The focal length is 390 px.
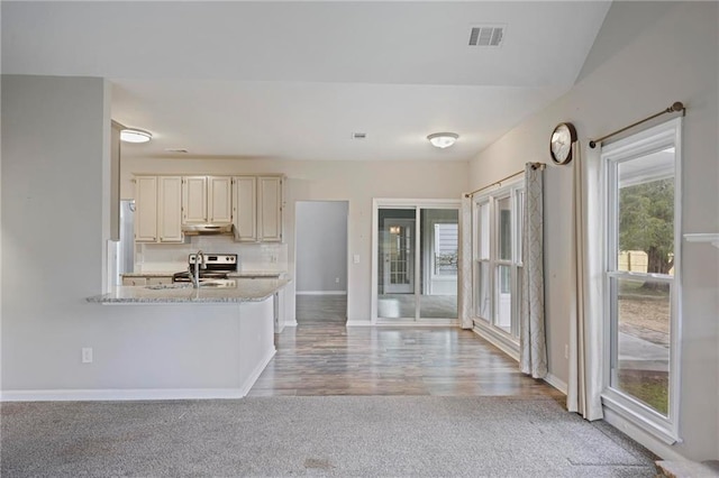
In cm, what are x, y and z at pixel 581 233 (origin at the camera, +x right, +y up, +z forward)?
(169, 4, 301)

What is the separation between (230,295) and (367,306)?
3.49 metres

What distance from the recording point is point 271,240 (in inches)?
242

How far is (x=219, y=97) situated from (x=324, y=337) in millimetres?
3428

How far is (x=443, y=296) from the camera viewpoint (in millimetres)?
6629

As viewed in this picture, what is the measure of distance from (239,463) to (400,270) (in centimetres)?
453

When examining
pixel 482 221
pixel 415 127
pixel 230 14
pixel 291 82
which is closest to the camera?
pixel 230 14

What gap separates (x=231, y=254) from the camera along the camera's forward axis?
635cm

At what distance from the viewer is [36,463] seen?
2.35 metres

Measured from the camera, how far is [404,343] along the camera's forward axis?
522 centimetres

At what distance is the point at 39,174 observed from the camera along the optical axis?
3.28 meters

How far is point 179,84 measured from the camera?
133 inches

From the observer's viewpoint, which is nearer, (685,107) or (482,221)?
(685,107)

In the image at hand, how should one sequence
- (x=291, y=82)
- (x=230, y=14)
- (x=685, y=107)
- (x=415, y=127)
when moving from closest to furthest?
(x=685, y=107) → (x=230, y=14) → (x=291, y=82) → (x=415, y=127)

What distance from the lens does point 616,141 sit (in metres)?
2.84

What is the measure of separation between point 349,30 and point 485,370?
11.4 feet

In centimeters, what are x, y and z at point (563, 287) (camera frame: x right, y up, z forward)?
(183, -44, 354)

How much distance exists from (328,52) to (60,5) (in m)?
1.91

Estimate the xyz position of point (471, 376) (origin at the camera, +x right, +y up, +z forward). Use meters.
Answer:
(1.12, -1.38, 3.95)

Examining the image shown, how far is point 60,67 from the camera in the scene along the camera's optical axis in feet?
10.5

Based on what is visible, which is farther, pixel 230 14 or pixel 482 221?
pixel 482 221

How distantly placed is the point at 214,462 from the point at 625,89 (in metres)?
3.66

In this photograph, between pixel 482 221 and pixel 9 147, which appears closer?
pixel 9 147
